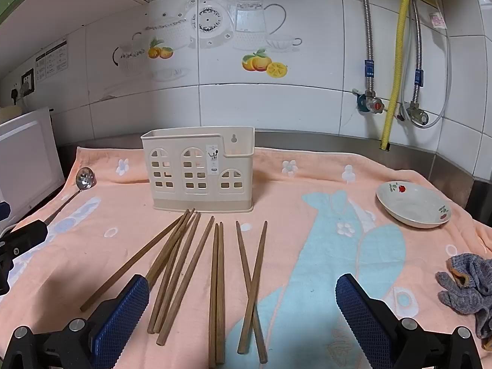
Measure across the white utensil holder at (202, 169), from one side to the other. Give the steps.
Actual size ≈ 15.4 cm
Edge pixels: (198, 127), (198, 210)
Apparent size = 210 − 127 = 83 px
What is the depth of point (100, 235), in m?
0.354
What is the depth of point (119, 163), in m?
0.539
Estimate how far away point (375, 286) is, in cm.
25.5
